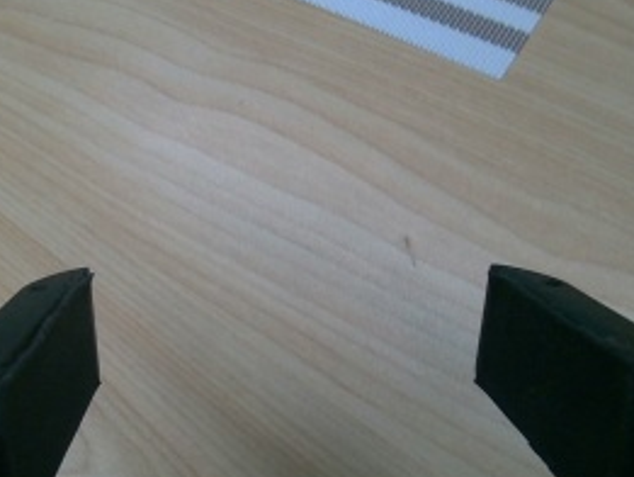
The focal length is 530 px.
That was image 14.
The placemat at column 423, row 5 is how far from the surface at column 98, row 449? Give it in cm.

Around 19.2 cm, point to point.

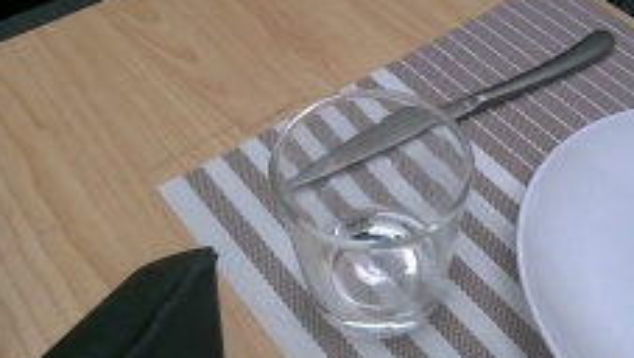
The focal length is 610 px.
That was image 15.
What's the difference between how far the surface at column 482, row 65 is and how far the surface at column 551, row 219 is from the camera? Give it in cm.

The surface at column 482, row 65 is farther by 8.8 cm.

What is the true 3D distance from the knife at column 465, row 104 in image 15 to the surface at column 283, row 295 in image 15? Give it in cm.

roughly 15.1 cm

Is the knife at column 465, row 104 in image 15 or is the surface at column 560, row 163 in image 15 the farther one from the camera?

It's the knife at column 465, row 104 in image 15.

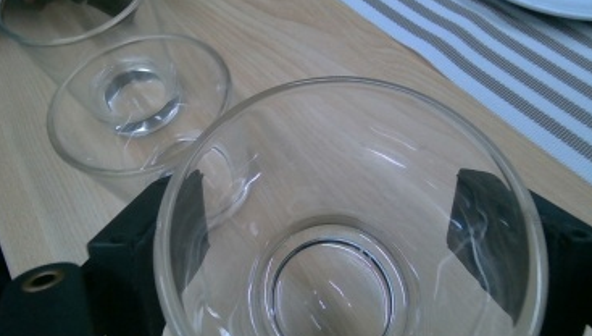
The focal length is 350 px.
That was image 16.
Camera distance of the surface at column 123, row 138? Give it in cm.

Somewhere near 23.1 cm.

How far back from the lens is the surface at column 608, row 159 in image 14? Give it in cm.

18.2 cm.

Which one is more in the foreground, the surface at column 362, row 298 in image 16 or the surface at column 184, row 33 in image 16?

The surface at column 362, row 298 in image 16 is nearer the lens.

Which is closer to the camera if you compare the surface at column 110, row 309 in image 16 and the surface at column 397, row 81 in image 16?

It's the surface at column 110, row 309 in image 16.

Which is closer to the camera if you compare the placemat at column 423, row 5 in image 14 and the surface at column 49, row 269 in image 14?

The surface at column 49, row 269 in image 14 is nearer.

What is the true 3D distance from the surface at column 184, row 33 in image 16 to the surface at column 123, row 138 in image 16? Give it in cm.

Straight line: 10.6 cm.

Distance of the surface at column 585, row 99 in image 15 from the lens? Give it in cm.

34.5 cm.

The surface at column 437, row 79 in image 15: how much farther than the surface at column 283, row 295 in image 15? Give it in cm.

by 8.1 cm

